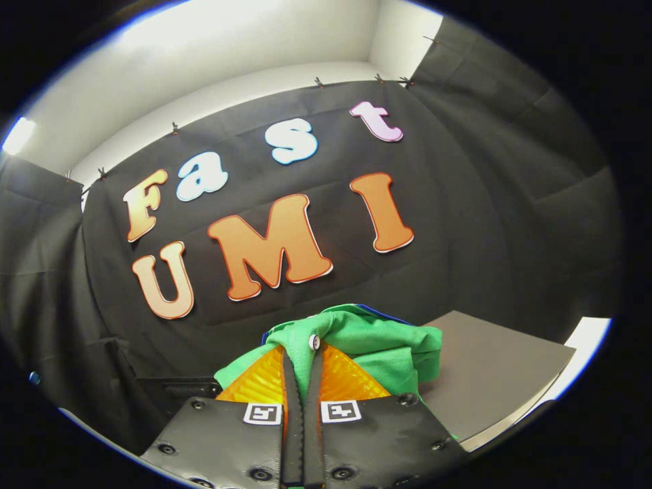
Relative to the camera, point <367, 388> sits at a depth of 8 cm.
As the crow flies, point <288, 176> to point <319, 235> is 30 cm.
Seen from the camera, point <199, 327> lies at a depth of 69 cm.
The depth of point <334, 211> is 81 cm.
